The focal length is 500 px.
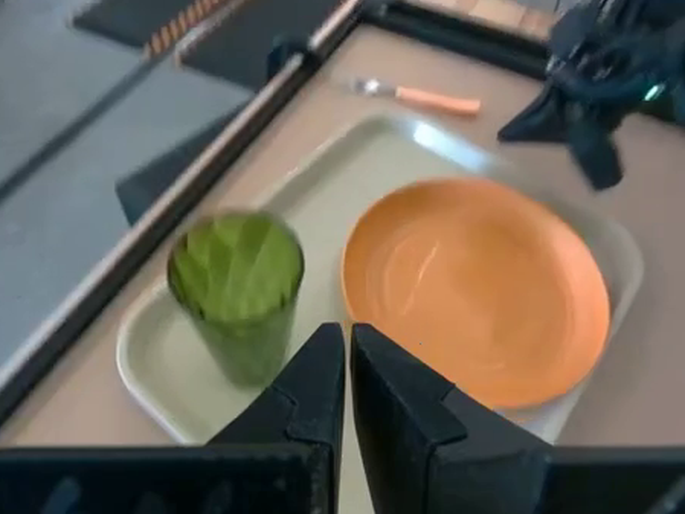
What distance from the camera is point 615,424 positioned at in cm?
44.8

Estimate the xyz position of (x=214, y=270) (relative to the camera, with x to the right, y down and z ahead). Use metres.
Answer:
(-0.093, 0.010, 0.353)

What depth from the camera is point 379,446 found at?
0.262 feet

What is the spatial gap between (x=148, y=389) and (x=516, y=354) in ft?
1.101

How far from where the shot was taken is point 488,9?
2.668 ft

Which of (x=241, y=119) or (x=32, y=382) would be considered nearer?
(x=32, y=382)

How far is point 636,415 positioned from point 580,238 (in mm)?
190

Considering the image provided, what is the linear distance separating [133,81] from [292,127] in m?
1.819

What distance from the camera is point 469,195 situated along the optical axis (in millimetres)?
538

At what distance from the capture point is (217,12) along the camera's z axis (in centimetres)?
237.4

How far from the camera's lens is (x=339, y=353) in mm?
88

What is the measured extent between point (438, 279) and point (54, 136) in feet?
6.411

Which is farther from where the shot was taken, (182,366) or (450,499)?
(182,366)

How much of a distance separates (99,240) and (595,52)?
62.43 inches

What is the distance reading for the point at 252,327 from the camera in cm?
32.4

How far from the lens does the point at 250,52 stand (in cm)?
219.7

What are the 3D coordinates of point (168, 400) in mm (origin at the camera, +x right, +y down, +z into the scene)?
(-155, 128, 428)

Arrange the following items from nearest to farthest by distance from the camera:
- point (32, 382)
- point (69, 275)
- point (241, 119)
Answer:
point (32, 382) → point (241, 119) → point (69, 275)

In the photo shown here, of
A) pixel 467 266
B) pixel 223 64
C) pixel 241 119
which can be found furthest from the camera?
pixel 223 64

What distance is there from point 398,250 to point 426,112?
0.242 meters

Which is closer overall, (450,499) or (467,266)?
(450,499)

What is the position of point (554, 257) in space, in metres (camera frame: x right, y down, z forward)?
(0.211, 0.000, 0.512)

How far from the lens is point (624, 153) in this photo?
64.0cm
